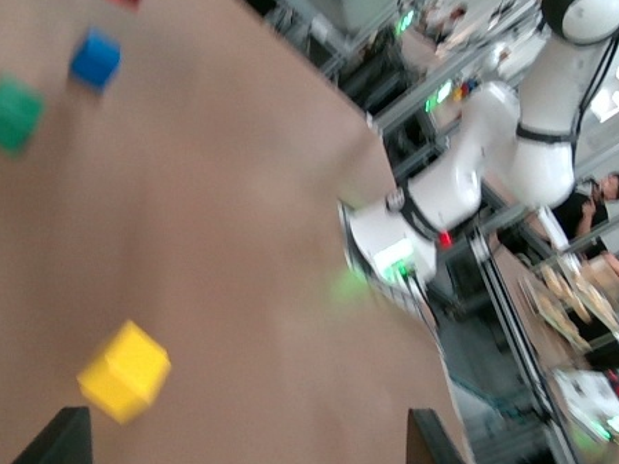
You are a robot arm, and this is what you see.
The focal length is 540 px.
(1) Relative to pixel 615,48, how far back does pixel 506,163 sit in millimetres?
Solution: 203 millimeters.
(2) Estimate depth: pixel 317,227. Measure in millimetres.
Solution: 1017 millimeters.
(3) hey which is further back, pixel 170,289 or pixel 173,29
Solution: Pixel 173,29.
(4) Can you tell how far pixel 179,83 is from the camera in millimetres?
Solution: 938 millimeters.
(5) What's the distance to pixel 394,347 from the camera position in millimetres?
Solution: 975 millimeters.
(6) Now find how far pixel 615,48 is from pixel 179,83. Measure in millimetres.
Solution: 710 millimeters.
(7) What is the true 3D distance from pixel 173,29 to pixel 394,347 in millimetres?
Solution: 750 millimeters.
